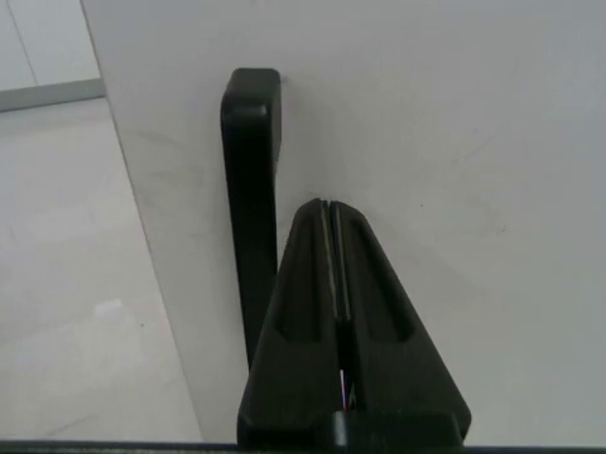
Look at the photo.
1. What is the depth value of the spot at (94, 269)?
About 98.7 cm from the camera.
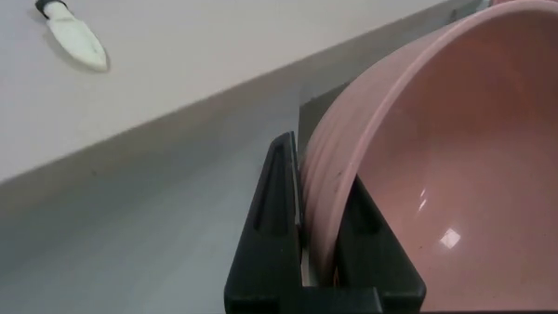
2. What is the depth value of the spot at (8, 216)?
About 14.5 cm from the camera.
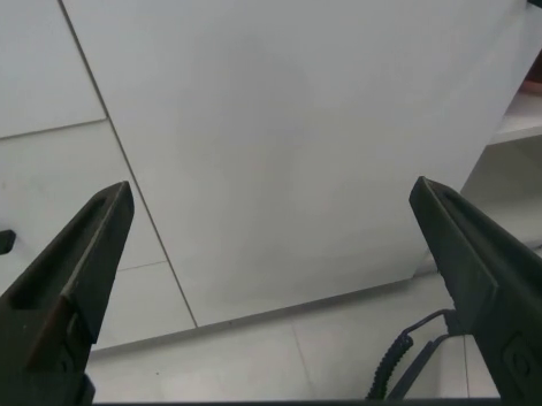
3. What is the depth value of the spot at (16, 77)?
About 23.1 cm from the camera.
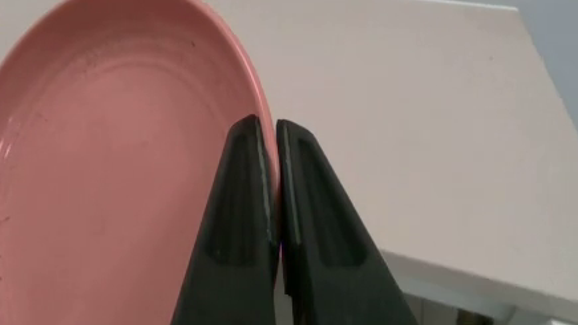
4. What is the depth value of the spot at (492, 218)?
About 36.6 cm from the camera.
